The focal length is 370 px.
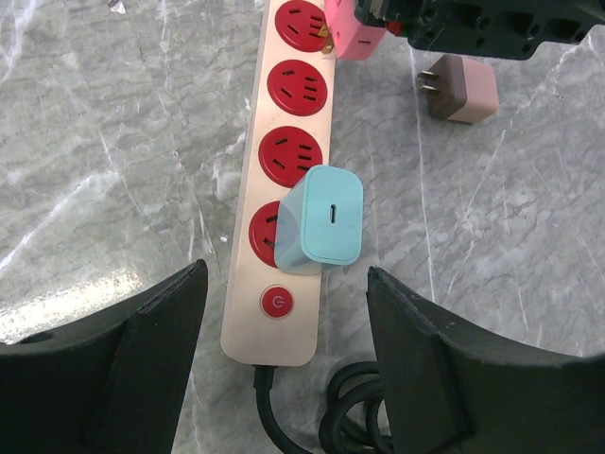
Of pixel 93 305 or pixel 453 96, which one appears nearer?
pixel 93 305

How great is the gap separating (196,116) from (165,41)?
0.178ft

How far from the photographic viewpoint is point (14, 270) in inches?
7.14

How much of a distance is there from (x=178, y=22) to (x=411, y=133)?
17.7cm

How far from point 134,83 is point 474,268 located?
0.837 feet

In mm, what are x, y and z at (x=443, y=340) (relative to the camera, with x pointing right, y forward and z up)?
(30, 76, -23)

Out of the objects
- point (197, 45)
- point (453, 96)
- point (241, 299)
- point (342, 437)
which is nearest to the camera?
point (241, 299)

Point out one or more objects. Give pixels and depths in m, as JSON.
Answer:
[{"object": "teal charger", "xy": [326, 216], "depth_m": 0.154}, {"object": "brown-pink adapter", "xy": [462, 88], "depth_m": 0.263}]

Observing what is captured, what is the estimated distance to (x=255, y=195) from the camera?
7.71 inches

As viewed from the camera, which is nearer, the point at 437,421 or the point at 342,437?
the point at 437,421

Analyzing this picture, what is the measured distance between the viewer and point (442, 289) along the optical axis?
25.2 centimetres

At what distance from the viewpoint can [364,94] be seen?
26.8cm

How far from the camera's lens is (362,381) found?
22.0cm

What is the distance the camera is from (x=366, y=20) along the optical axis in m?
0.12

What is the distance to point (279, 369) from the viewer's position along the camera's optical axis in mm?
209

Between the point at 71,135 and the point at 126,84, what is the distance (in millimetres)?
44

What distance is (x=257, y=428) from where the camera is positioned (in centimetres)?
19.8

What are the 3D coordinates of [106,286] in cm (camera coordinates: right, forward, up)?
(-10.2, 19.2, -3.0)
